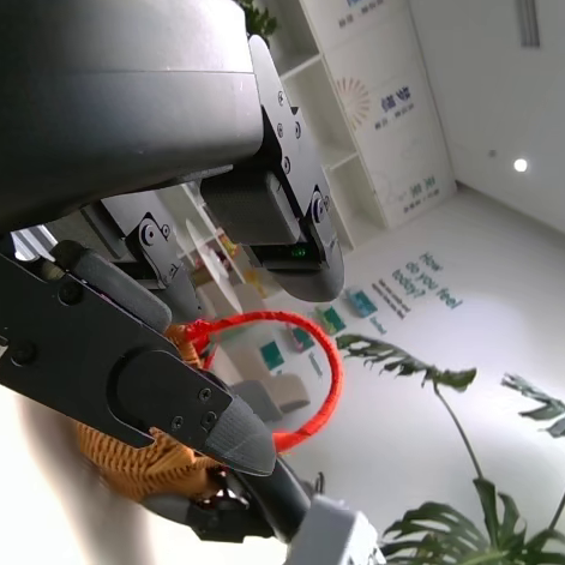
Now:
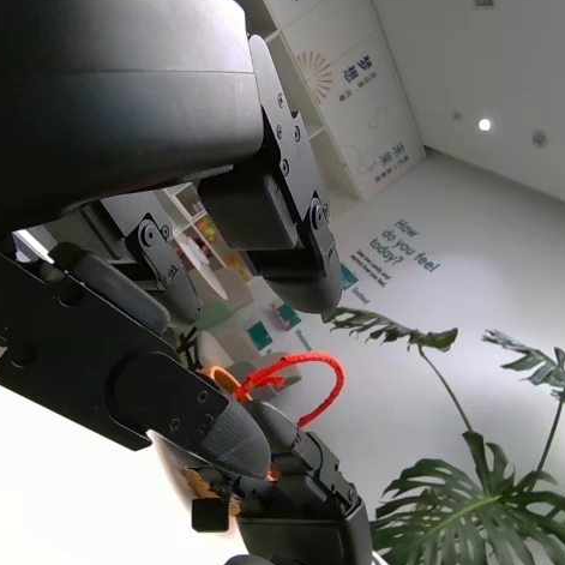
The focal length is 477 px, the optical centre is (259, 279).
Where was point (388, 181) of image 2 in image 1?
[416, 213]
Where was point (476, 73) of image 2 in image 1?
[516, 113]
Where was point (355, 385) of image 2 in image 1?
[364, 416]
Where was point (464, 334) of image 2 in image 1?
[483, 375]
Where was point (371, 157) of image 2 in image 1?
[401, 187]
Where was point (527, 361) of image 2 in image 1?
[547, 411]
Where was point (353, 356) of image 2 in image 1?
[365, 387]
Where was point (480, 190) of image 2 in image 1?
[510, 230]
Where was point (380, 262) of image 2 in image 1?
[401, 293]
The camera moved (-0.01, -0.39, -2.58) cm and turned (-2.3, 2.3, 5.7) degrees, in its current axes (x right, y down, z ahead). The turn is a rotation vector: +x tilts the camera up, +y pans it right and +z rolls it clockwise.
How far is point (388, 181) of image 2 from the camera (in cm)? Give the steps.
In image 1: (416, 213)
Lens distortion: small
With the camera's turn undone = (416, 213) rotated by (2.3, -2.3, -5.7) degrees = (388, 180)
Parallax in y = 180 - 181 = -1 px, too small to triangulate
Estimated depth: about 428.0 cm
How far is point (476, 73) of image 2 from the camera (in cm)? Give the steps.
In image 1: (516, 113)
Lens distortion: small
With the camera's turn undone = (516, 113) rotated by (2.3, -2.3, -5.7) degrees = (477, 71)
Parallax in y = 71 - 73 = -2 px, too small to triangulate
Estimated depth: about 299.9 cm
